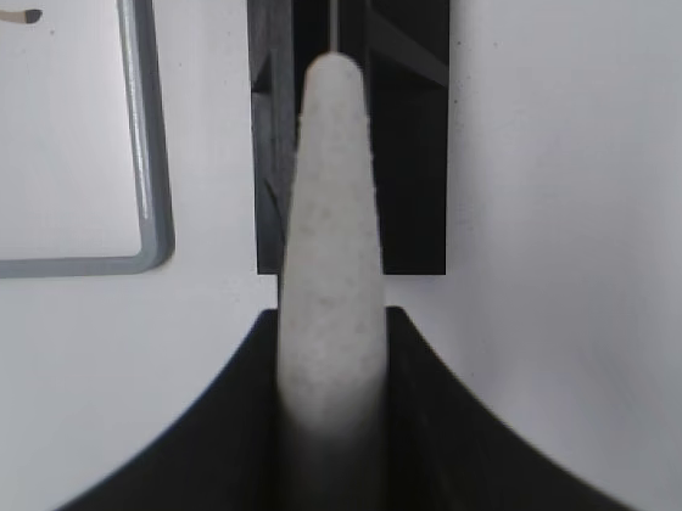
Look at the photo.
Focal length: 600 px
- Find the distance between the spot at pixel <3, 202> and the camera. (Unit: inches) Answer in a sentence.
- I'd say 9.8 inches.
- Find the distance between the spot at pixel <374, 381> and the camera. (Unit: inches) Answer in a sentence.
- I'd say 3.7 inches.
- Find the distance between the spot at pixel <569, 371> and the camera. (Unit: inches) Answer in a sentence.
- I'd say 10.0 inches.
- Find the distance between the spot at pixel <200, 499> and the camera. (Unit: inches) Answer in a sentence.
- I'd say 2.5 inches.
- Find the distance between the spot at pixel <217, 498> and the camera. (Unit: inches) Answer in a sentence.
- I'd say 2.5 inches.
- Find the distance between the spot at pixel <32, 111> and the camera. (Unit: inches) Answer in a sentence.
- I'd say 9.5 inches.
- how far is it the spot at pixel <3, 202> to the spot at pixel <393, 119>
(Unit: inches) Tell me briefly.
- approx 6.5 inches
- Next, the distance between the spot at pixel <32, 111> and the spot at pixel <374, 381>. (Unit: inches) Tell me briefly.
- About 8.3 inches apart.
